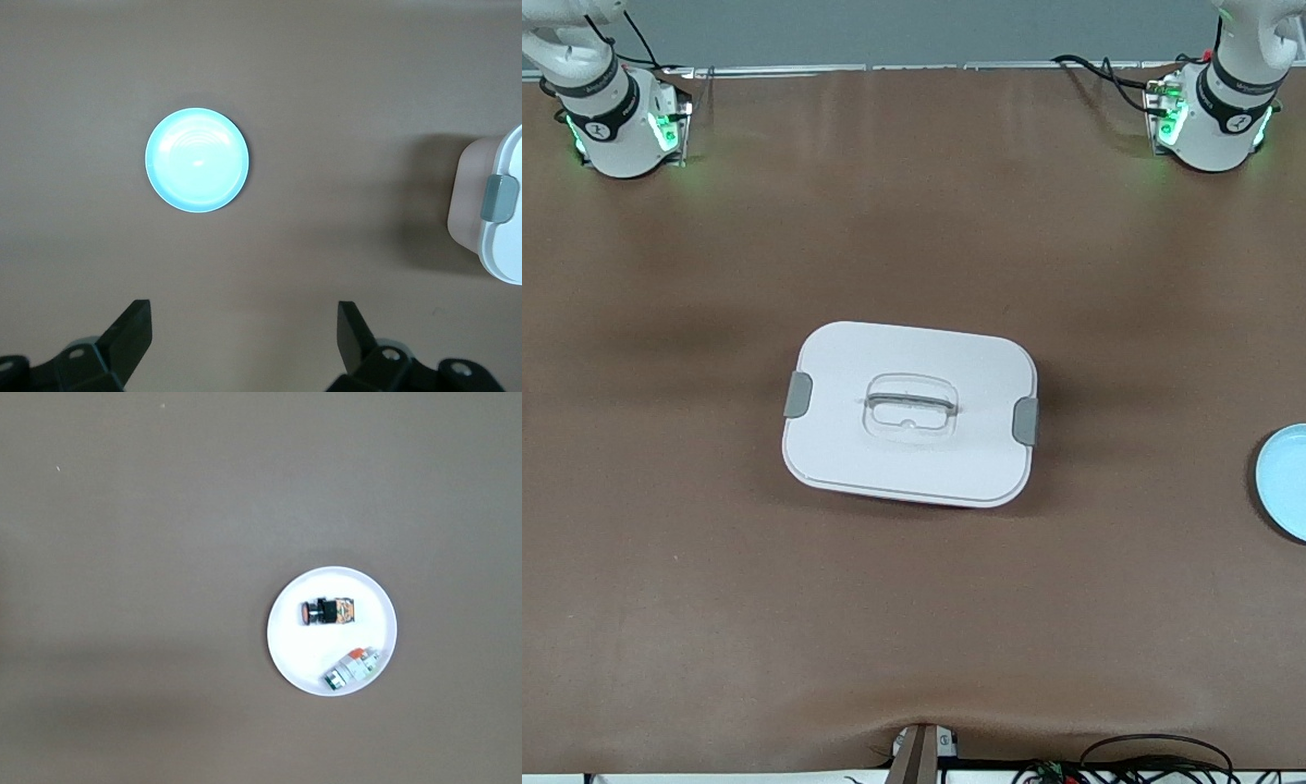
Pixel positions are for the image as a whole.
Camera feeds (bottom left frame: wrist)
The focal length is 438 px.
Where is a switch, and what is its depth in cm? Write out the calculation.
Pixel: (328, 611)
Edge pixels: (302, 612), (353, 609)
Size in pixels = sqrt((353 - 302)**2 + (612 - 609)**2) = 51 px
Actual size ~ 7.0 cm
Distance = focal length * actual size / size in pixels = 438 * 7.0 / 51 = 60.1 cm
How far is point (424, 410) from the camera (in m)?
0.597
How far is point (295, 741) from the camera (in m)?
0.659
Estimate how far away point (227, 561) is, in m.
0.621
